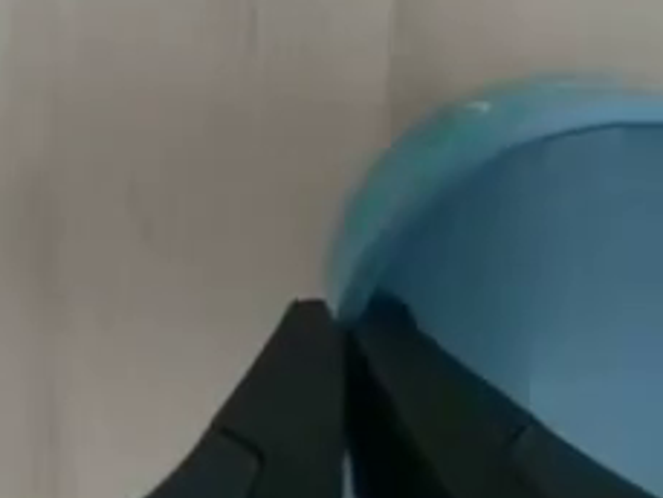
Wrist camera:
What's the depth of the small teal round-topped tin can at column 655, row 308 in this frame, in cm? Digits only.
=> 12.8
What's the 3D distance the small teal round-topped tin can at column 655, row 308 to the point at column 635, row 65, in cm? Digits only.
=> 3.2
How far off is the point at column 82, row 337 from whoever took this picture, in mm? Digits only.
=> 133
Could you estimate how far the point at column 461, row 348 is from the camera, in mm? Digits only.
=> 128
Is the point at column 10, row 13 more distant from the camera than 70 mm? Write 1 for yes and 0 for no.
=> 1
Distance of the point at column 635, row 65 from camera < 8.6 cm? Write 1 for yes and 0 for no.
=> 0
